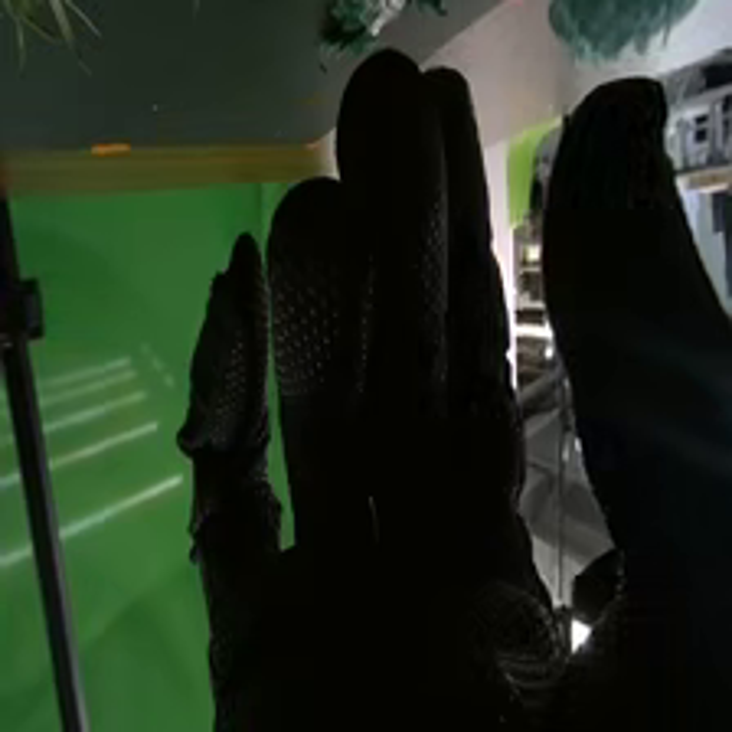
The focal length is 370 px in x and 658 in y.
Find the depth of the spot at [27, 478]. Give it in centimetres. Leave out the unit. 34.0
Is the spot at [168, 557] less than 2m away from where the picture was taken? Yep.
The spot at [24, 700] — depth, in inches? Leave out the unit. 39.6
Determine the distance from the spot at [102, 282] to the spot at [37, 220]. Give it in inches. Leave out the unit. 6.4
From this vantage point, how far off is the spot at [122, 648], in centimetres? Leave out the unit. 112.3
